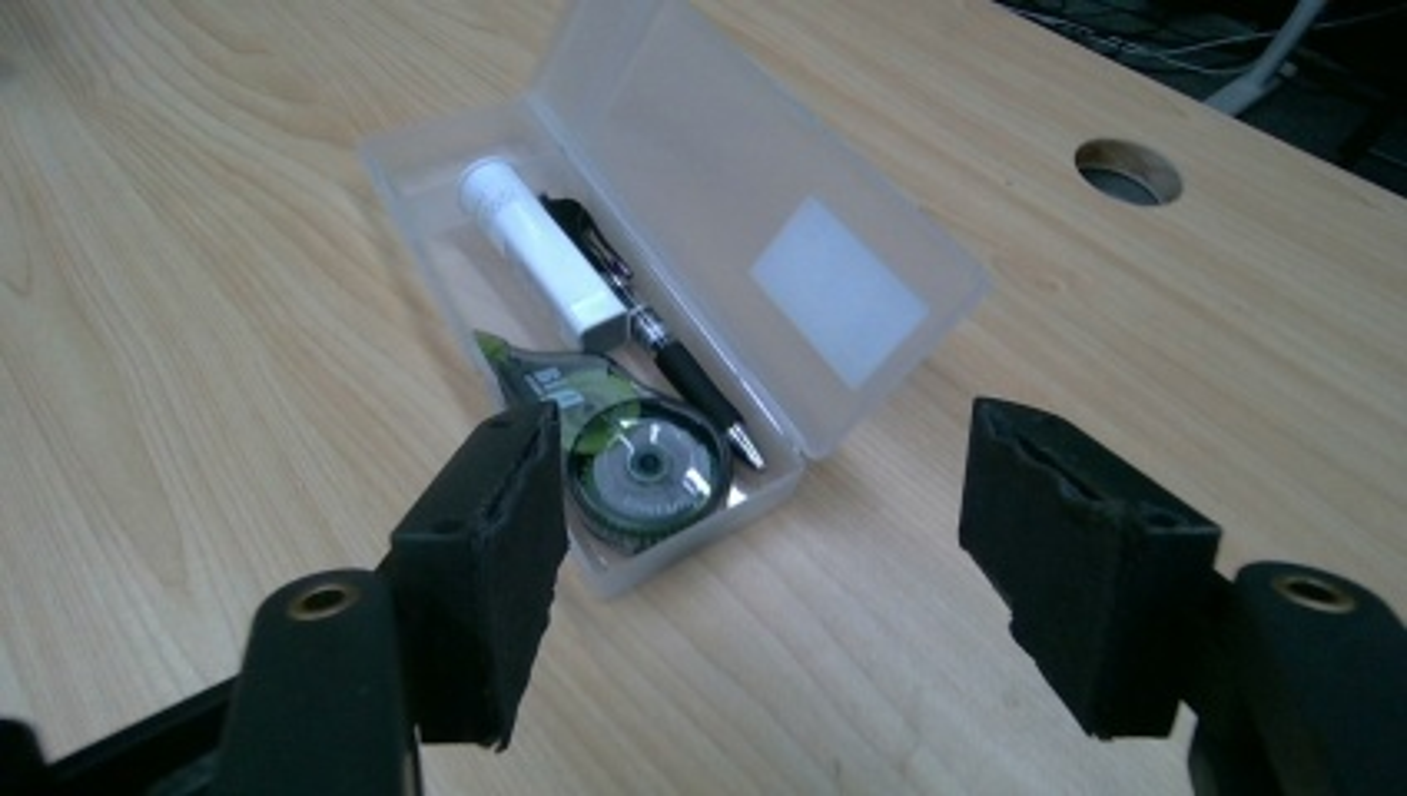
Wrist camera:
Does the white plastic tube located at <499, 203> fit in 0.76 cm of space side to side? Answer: No.
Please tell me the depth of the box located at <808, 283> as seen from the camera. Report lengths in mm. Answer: 223 mm.
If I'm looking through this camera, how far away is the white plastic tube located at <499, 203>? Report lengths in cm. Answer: 26.6 cm.
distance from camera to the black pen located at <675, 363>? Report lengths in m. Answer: 0.242 m.
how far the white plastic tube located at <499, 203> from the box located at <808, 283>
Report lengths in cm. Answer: 12.2 cm.
